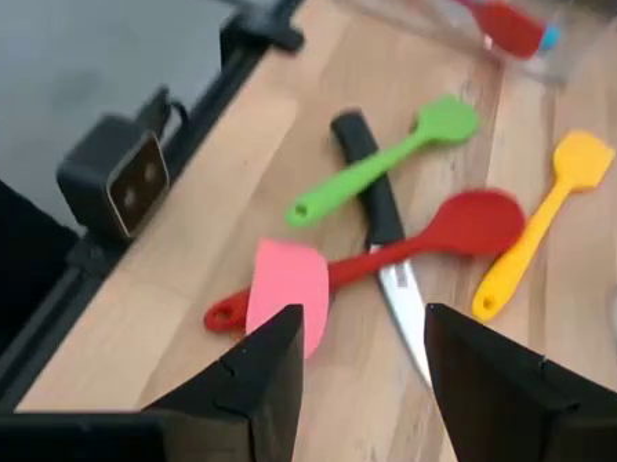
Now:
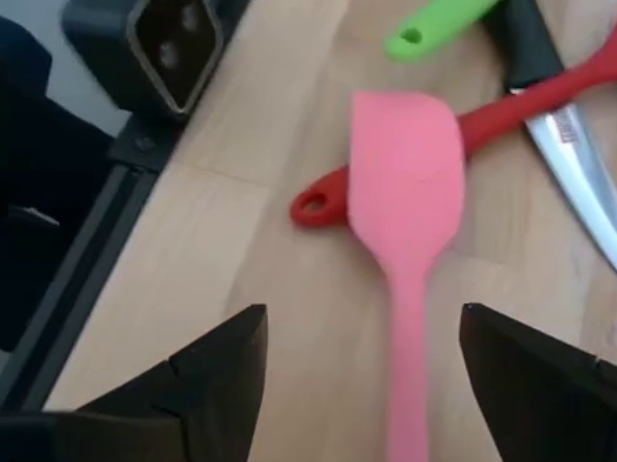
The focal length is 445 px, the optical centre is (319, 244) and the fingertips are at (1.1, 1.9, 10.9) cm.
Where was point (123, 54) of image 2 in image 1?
[98, 198]
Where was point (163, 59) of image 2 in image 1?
[125, 199]
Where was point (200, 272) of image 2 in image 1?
[130, 358]
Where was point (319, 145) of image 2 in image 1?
[230, 271]
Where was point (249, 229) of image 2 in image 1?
[171, 328]
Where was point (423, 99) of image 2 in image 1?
[307, 250]
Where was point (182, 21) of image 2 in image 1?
[145, 172]
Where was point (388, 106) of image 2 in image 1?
[282, 252]
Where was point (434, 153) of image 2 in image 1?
[310, 289]
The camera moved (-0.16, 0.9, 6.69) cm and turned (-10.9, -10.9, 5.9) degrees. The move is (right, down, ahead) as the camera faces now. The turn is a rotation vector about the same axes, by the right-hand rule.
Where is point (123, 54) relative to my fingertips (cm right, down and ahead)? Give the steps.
Match in image 1: (98, 198)
Lens distortion: small
With the camera's turn undone = (98, 198) rotated by (10.9, 10.9, -5.9) degrees = (183, 135)
Parallax in y = 135 − 54 = 81 px
Pixels from centre = 135 − 244 = -109 px
Depth = (focal length × move down − pixels from centre × move ahead) / parallax = (445 × 0.9 − (-109) × 6.69) / 81 = (400.5 − (-729.21)) / 81 = 1129.71 / 81 = 13.9 cm
Right of the camera = (x − centre x) × depth / focal length = (123 − 319) × 13.9 / 445 = -6.1 cm
Down from the camera = (y − centre y) × depth / focal length = (54 − 244) × 13.9 / 445 = -5.9 cm
Offset = (right, down, depth) − fingertips = (-6.1, -5.9, 13.9) − (1.1, 1.9, 10.9) = (-7.2, -7.8, 3.0) cm
Would closing now pinch that exact spot? no
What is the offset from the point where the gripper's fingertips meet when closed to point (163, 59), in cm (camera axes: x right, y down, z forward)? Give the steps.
Match in image 1: (125, 199)
Lens distortion: small
With the camera's turn undone = (125, 199) rotated by (10.9, 10.9, -5.9) degrees = (207, 132)
Parallax in y = 132 − 59 = 73 px
Pixels from centre = 132 − 244 = -112 px
Depth = (focal length × move down − pixels from centre × move ahead) / parallax = (445 × 0.9 − (-112) × 6.69) / 73 = (400.5 − (-749.28)) / 73 = 1149.78 / 73 = 15.8 cm
Right of the camera = (x − centre x) × depth / focal length = (163 − 319) × 15.8 / 445 = -5.5 cm
Down from the camera = (y − centre y) × depth / focal length = (59 − 244) × 15.8 / 445 = -6.6 cm
Offset = (right, down, depth) − fingertips = (-5.5, -6.6, 15.8) − (1.1, 1.9, 10.9) = (-6.6, -8.5, 4.9) cm
Would closing now pinch that exact spot? no
